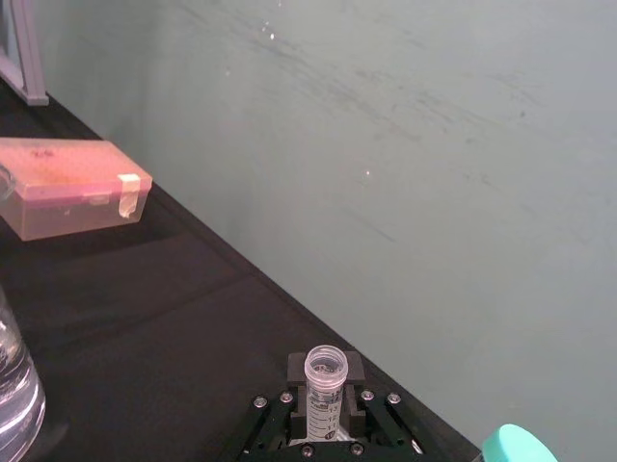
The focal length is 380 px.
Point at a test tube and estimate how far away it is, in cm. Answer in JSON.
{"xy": [326, 368], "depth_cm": 14.9}
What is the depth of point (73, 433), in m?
0.23
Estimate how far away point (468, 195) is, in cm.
61.1
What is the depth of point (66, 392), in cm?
24.6
